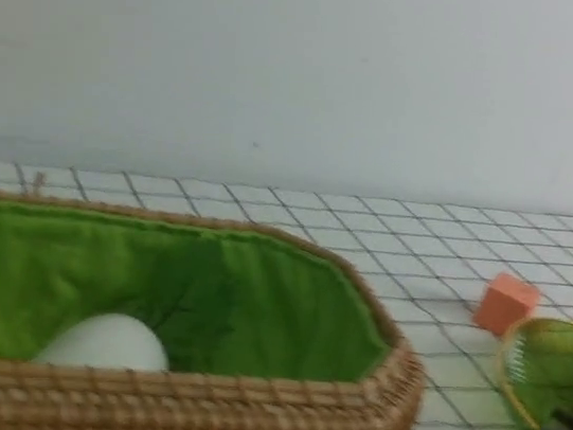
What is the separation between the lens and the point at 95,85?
80.8cm

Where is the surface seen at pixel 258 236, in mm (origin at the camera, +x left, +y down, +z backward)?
(15, 11, -505)

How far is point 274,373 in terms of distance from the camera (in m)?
0.501

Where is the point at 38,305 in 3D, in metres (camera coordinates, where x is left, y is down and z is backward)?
(0.129, 0.047, -0.489)

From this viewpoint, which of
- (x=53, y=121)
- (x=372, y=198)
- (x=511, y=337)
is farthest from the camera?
(x=372, y=198)

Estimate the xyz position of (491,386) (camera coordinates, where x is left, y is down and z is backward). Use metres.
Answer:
(-0.144, 0.121, -0.683)

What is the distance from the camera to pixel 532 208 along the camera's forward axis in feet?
3.434

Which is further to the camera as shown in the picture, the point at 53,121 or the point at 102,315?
the point at 53,121

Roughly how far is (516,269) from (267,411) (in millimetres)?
562

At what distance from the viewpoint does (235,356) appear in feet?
1.685

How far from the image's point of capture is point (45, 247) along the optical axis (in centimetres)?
47.7

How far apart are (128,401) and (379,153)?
62.6 cm

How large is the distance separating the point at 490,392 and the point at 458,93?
0.360 metres

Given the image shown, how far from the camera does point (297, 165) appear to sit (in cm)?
92.1

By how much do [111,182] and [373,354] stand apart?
44.9 centimetres

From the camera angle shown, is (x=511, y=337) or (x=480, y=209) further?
(x=480, y=209)

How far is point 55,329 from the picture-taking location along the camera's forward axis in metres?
0.497

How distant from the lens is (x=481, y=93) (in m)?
0.949

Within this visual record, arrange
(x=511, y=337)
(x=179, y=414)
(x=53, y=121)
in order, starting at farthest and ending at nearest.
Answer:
(x=53, y=121)
(x=511, y=337)
(x=179, y=414)

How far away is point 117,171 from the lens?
855 mm

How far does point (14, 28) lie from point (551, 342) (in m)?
0.479

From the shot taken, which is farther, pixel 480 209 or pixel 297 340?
pixel 480 209

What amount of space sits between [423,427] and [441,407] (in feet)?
0.104
